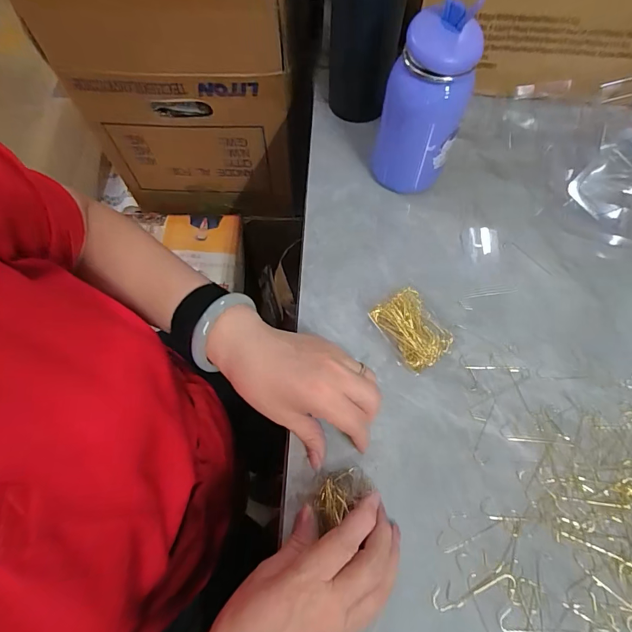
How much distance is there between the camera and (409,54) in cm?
32.1

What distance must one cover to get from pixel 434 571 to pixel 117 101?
69.3cm

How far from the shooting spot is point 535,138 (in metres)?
0.460

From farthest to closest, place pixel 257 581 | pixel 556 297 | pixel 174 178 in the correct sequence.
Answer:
pixel 174 178, pixel 556 297, pixel 257 581

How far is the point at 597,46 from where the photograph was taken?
42.6 cm

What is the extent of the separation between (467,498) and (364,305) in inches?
7.27

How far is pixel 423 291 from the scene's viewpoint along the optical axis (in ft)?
1.273

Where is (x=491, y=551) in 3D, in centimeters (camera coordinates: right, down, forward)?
(13.4, 17.9, 30.2)

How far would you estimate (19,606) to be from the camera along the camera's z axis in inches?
7.40

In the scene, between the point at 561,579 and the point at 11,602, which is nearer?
the point at 11,602

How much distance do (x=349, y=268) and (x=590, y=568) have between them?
30.9cm

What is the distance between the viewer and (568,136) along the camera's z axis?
449mm

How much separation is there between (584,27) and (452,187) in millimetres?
204

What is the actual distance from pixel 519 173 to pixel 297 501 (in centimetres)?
41.4

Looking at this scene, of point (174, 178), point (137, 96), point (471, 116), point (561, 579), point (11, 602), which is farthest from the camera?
point (174, 178)

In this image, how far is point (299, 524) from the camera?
0.978 ft

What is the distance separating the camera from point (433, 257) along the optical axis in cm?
40.3

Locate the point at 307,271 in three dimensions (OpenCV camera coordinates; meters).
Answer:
(-0.009, -0.045, 0.396)

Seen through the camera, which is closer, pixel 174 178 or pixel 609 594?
pixel 609 594

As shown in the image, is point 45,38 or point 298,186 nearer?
point 45,38

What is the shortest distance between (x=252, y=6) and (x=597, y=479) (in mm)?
595

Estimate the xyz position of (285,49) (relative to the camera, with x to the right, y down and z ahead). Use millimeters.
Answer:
(-39, -343, 510)

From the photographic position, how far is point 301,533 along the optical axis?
0.294m
